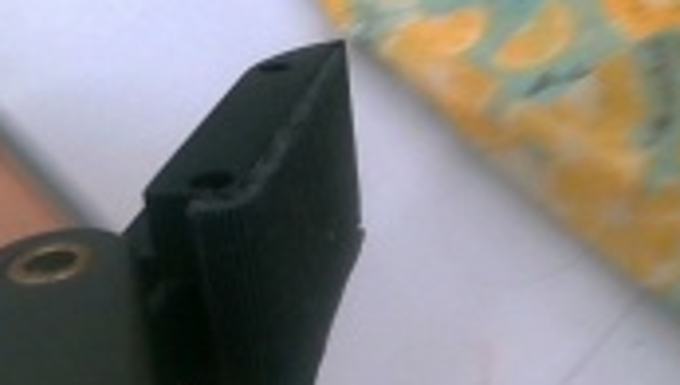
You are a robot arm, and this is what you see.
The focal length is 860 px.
How far does the camera sit from the point at (571,371)? [millimeters] Number only.
Answer: 236
the depth at the point at (308,225)? [millimeters] Number only.
Answer: 97
How far off is the point at (406,371) from whoever took this picture? [millimeters] Number only.
Answer: 246
Depth check: which is nearer the camera, the point at (497,170) or the point at (96,379)?
Answer: point at (96,379)
please estimate depth for the point at (560,178)
[millimeters] Number only.
Answer: 255
Checking: how far is the point at (391,127) from my camera right now? [millimeters] Number only.
Answer: 288
